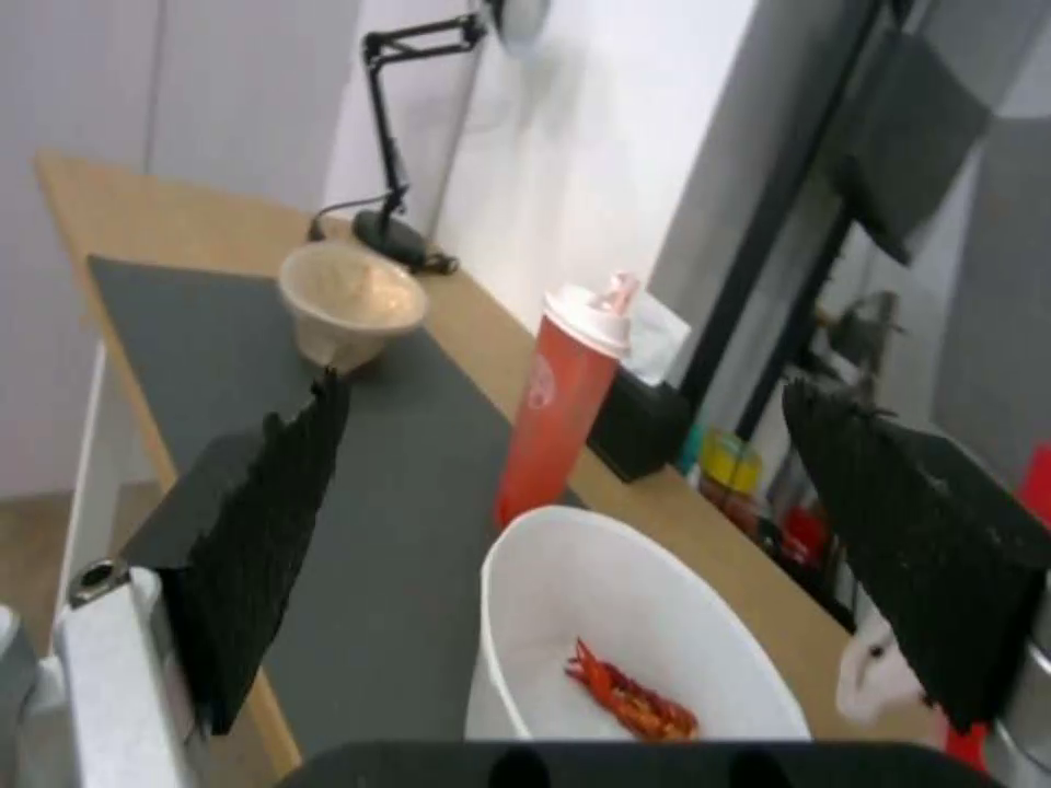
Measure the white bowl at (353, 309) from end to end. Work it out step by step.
True size ≈ 14.6 cm
Endpoints: (309, 244), (381, 349)
Apparent size = √((381 - 309)² + (349 - 244)²) = 127 px
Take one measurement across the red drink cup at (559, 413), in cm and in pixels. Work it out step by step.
True size ≈ 6.9 cm
Endpoints: (520, 403), (592, 422)
Apparent size = √((592 - 520)² + (422 - 403)²) = 74 px
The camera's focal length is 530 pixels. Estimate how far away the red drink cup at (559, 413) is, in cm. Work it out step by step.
Depth = focal length · true size / apparent size = 530 · 6.9 / 74 = 49.4 cm
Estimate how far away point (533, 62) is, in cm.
103.3
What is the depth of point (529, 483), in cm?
51.1
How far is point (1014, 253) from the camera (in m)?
1.45
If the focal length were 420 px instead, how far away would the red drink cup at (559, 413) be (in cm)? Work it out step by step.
Depth = focal length · true size / apparent size = 420 · 6.9 / 74 = 39.2 cm
